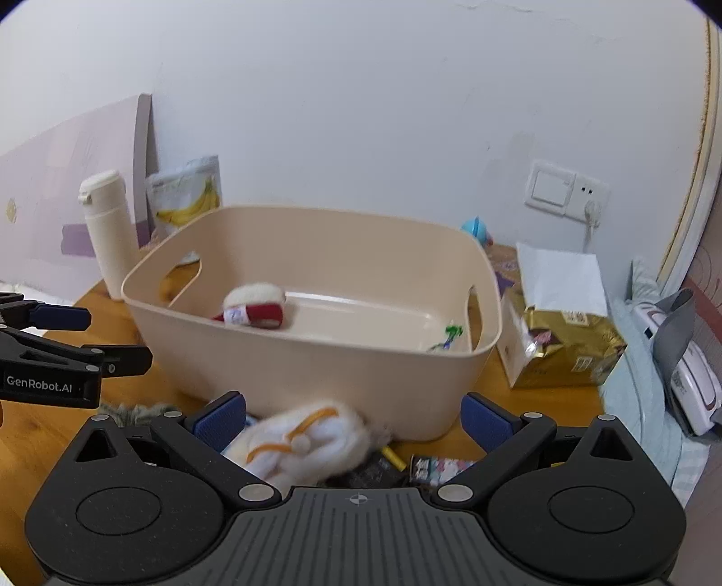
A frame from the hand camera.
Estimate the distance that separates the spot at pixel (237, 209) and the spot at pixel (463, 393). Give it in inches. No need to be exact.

About 12 in.

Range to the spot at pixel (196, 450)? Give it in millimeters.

The camera is 69 mm from the spot at pixel (196, 450).

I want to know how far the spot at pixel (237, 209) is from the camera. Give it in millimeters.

The depth is 356 mm.

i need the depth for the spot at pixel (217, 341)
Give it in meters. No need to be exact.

I'd say 0.20 m.

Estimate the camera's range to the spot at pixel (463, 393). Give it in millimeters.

Estimated at 216 mm.

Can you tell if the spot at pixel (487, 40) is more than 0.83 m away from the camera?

no

